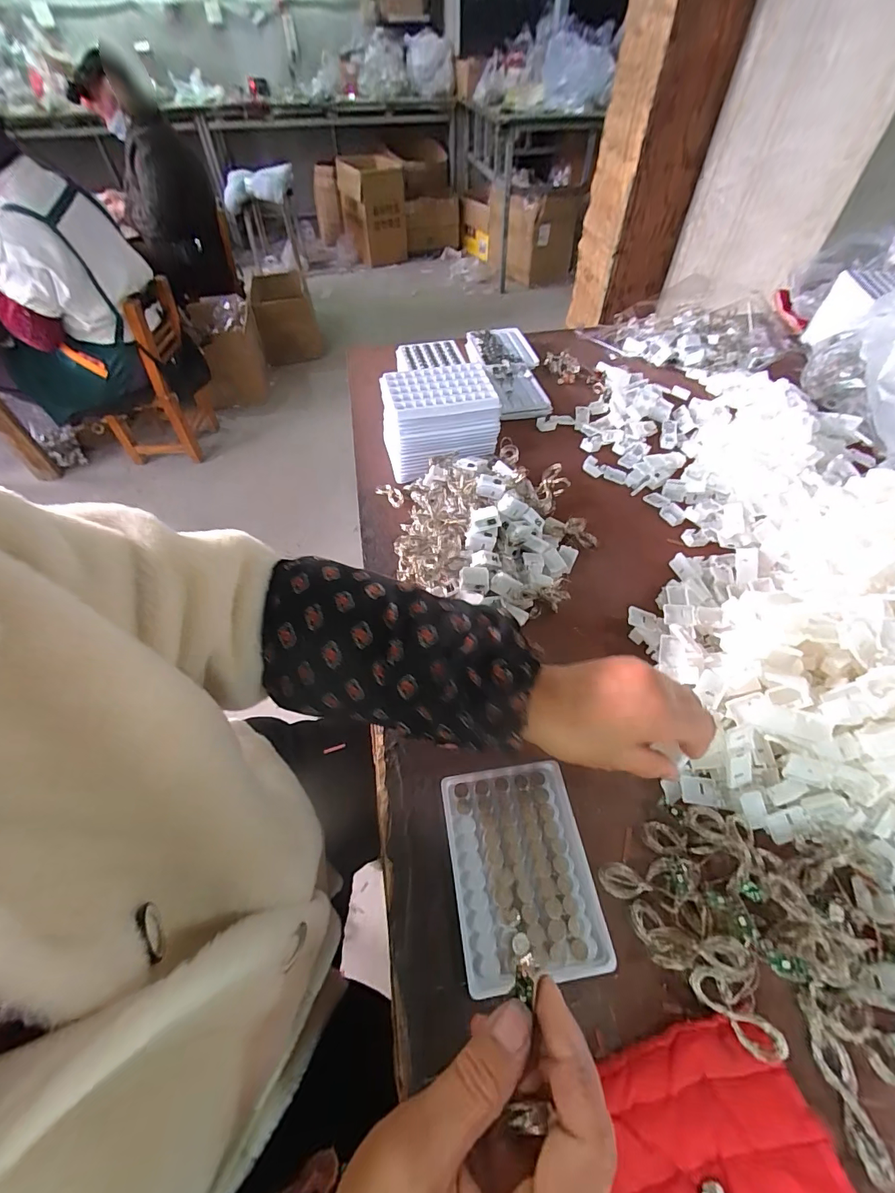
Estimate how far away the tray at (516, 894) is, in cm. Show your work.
Edges: (513, 766), (560, 984)
Actual size ≈ 15.8 cm
Size in pixels = √((560 − 513)² + (984 − 766)²) = 223 px
Focal length ≈ 440 px
Distance = focal length × actual size ÷ size in pixels = 440 × 15.8 ÷ 223 = 31.2 cm
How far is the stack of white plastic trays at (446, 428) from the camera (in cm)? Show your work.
Edges: (414, 369), (414, 481)
Actual size ≈ 14.1 cm
Size in pixels = 481 − 369 = 112 px
Distance = focal length × actual size ÷ size in pixels = 440 × 14.1 ÷ 112 = 55.4 cm
